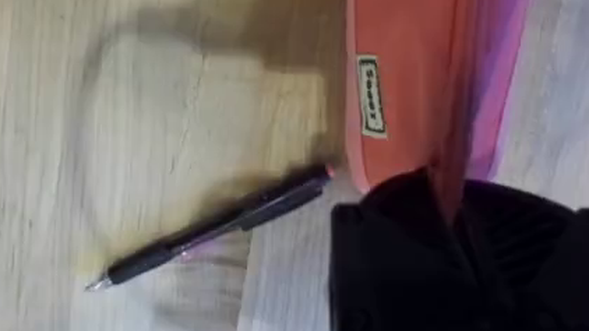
Checking: how far is the black pen seen at (214, 226) from pixel (285, 102)? Use centimetres. Reply in plain English.
About 7.6 cm apart.

What's the depth to the black pen seen at (214, 226)? Use centimetres. Reply in plain English.
It's roughly 27.4 cm from the lens.

What depth does the camera see pixel (285, 102) at? Use centimetres. Reply in plain English.
Roughly 26.7 cm from the viewpoint.

Tell me the distance between the camera and pixel (225, 249). Use centimetres. Reply in plain English.
Close to 28.0 cm.

Estimate depth: pixel (210, 25). Use centimetres. Reply in plain English.
Somewhere near 26.2 cm.

How far is pixel (538, 78) away from pixel (87, 66)? Use centimetres. Reply in plain English.
I get 23.6 cm.

So how far away from us is pixel (538, 78) in this picture? Use centimetres. Reply in plain English.
It's about 26.2 cm away.

How much is the distance from pixel (183, 263) to pixel (77, 127)? Use centimetres. Reply in plain English.
Straight line: 9.1 cm.

